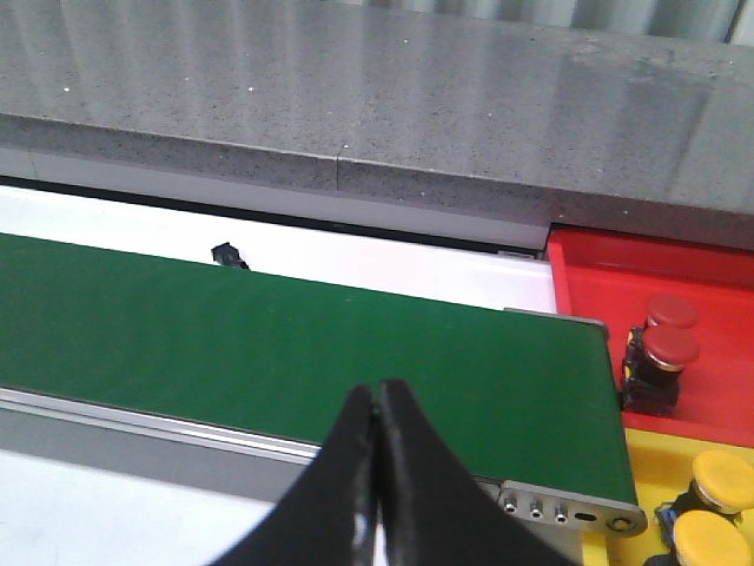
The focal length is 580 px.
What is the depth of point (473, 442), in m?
0.353
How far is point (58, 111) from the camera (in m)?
0.630
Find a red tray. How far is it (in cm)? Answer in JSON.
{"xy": [608, 274], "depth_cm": 60.3}
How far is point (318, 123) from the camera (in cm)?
64.5
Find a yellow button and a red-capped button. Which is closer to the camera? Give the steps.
Yellow button: at (708, 541), depth: about 30.1 cm
Red-capped button: at (672, 344), depth: about 42.0 cm
Compare the depths: 30.1 < 42.0
Closer to the camera: yellow button
